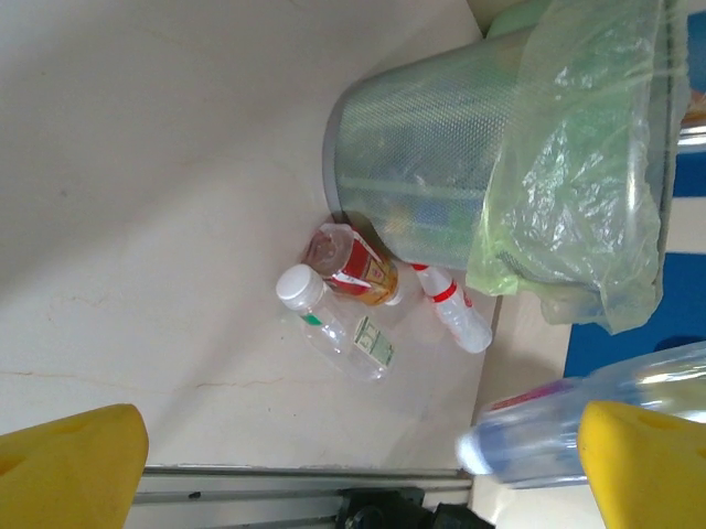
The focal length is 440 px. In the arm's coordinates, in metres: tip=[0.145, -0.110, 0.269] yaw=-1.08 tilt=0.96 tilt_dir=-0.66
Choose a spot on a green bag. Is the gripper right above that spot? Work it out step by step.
Green bag: pixel (574, 186)
Spot straight below the gripper: (11, 300)
Error right in the picture ~ 0.227 m
Error up in the picture ~ 0.061 m
Picture right, in the arm's axes = (cos(yaw), sin(yaw)) = (cos(-1.08), sin(-1.08)) = (0.471, -0.882)
Picture up, in the arm's axes = (-sin(yaw), cos(yaw)) = (0.882, 0.471)
Move = error right * picture right + error up * picture up = 0.227 * (0.471, -0.882) + 0.061 * (0.882, 0.471) = (0.161, -0.171) m
Goal = tip + move = (0.145, -0.110) + (0.161, -0.171) = (0.306, -0.281) m
Distance to move = sqrt(0.161**2 + (-0.171)**2) = 0.235 m
Lined up (within 0.02 m)? 0.235 >= 0.02, so no
